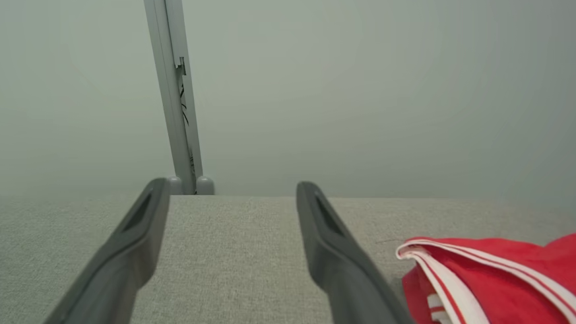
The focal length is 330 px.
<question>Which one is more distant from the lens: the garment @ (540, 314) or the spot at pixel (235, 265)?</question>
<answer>spot at pixel (235, 265)</answer>
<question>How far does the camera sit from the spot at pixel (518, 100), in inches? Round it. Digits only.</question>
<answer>25</answer>
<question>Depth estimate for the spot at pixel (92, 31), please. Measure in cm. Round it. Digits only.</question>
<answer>56</answer>
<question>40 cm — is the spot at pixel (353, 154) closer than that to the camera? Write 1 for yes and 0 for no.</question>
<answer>0</answer>
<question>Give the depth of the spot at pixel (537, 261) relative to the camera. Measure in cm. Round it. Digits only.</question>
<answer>22</answer>
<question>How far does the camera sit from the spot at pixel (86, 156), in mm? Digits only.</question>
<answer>674</answer>
